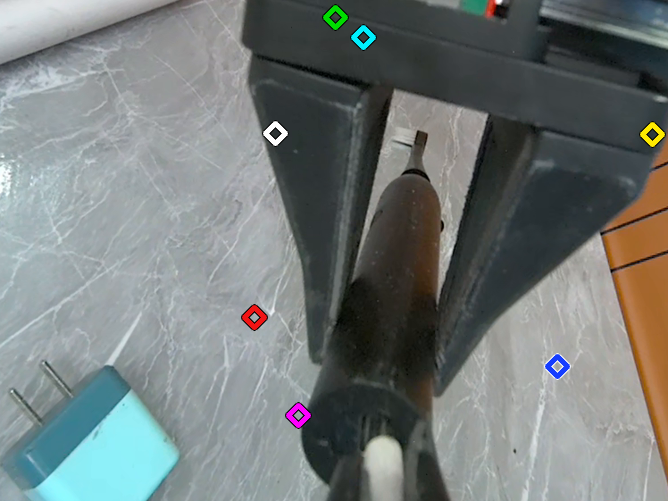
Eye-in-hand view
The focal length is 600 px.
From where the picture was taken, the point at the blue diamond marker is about 45.2 cm away.
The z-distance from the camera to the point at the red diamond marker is 31.7 cm.
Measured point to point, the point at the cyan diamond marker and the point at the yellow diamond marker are 4.7 cm apart.
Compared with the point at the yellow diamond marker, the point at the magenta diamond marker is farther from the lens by 23.0 cm.
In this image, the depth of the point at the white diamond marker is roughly 10.3 cm.
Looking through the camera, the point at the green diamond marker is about 8.9 cm away.
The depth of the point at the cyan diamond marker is 8.9 cm.
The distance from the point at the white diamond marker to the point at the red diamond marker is 22.1 cm.
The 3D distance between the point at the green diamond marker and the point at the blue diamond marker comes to 41.5 cm.
